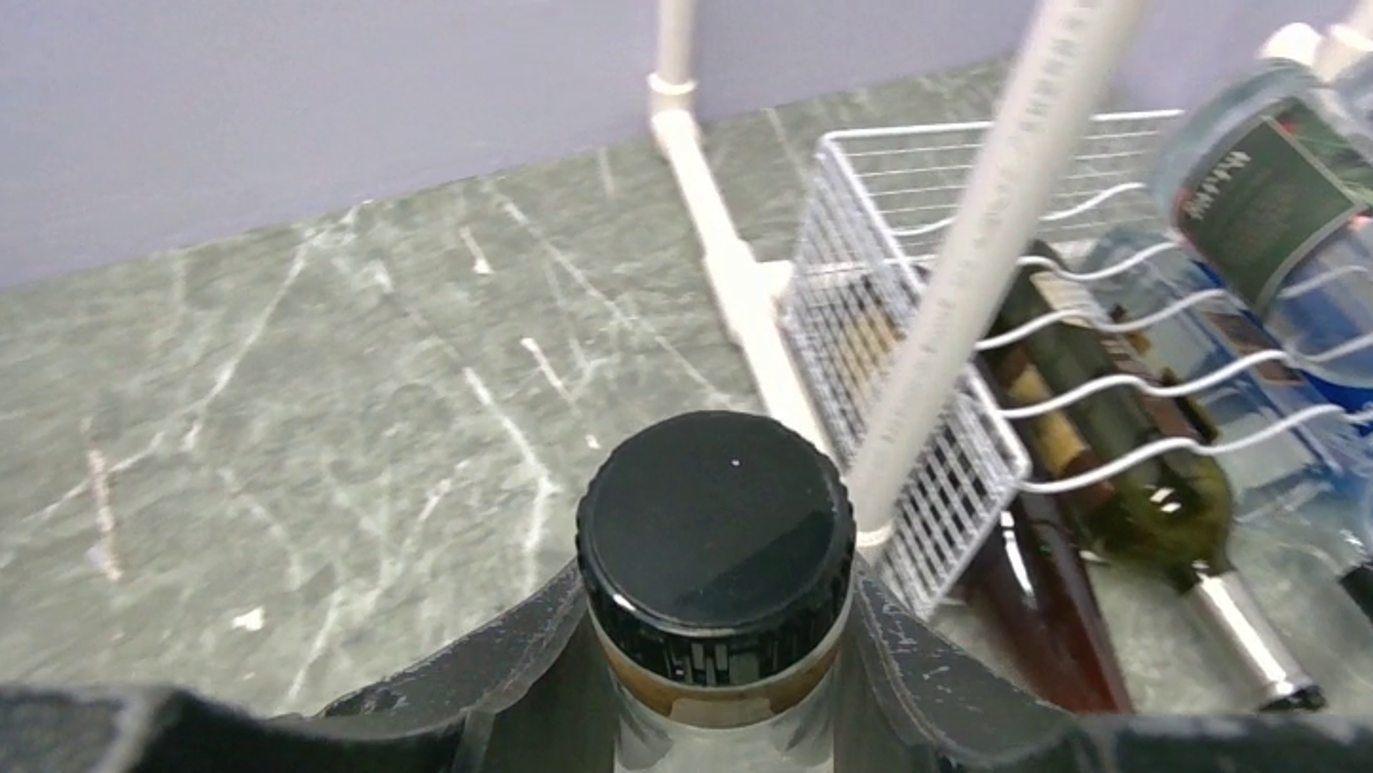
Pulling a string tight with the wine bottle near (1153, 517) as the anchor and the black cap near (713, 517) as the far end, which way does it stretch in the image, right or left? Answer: left
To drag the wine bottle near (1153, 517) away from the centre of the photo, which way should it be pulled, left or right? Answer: right
